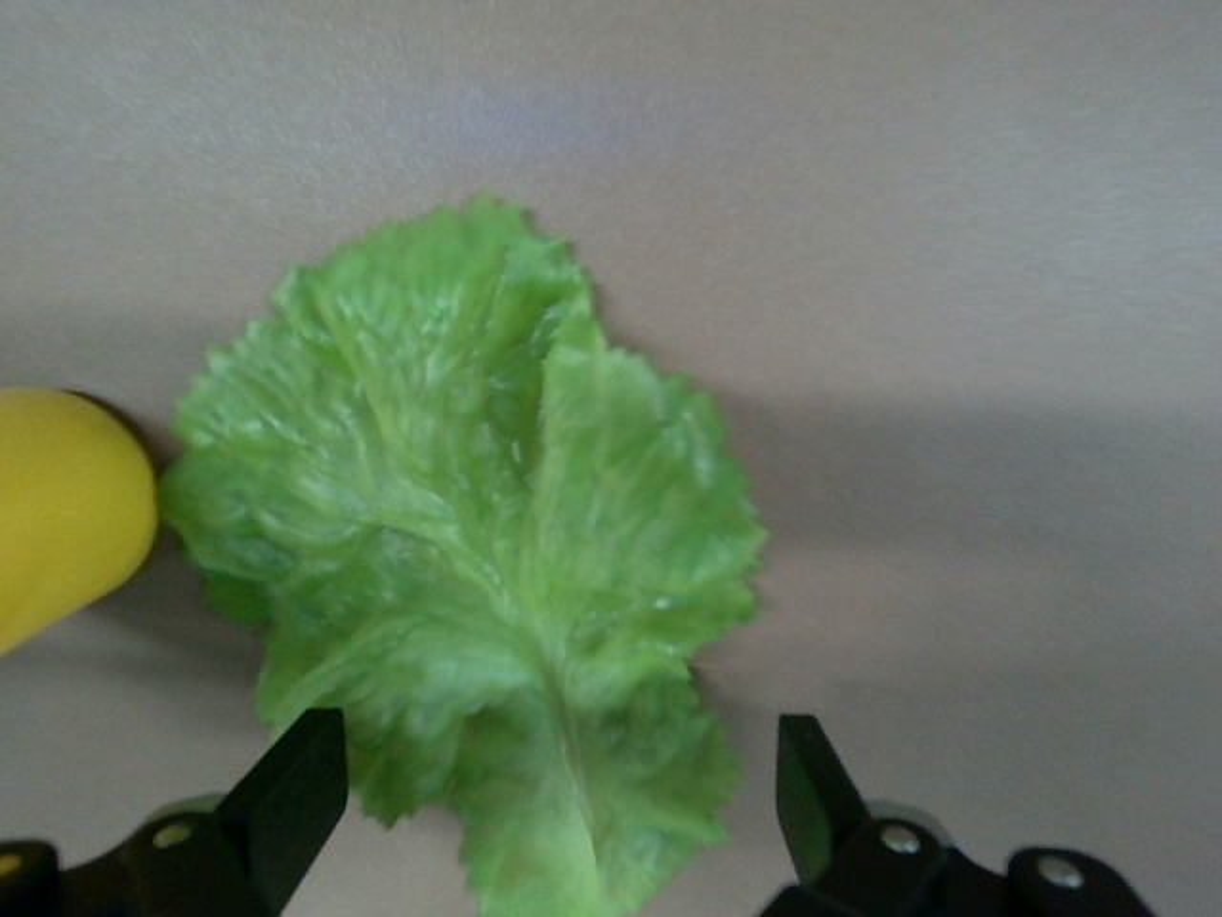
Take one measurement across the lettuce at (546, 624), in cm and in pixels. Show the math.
Actual span ≈ 14.4 cm
Edge pixels: (266, 321), (717, 809)
Apparent span = sqrt((717 - 266)^2 + (809 - 321)^2) = 664 px
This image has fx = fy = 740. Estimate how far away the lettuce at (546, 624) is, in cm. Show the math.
Depth = focal length * actual span / apparent span = 740 * 14.4 / 664 = 16.0 cm
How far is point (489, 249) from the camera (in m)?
0.141
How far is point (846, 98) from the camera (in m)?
0.145
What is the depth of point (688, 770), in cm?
16.4
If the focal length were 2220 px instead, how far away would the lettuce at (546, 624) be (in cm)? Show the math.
Depth = focal length * actual span / apparent span = 2220 * 14.4 / 664 = 48.1 cm
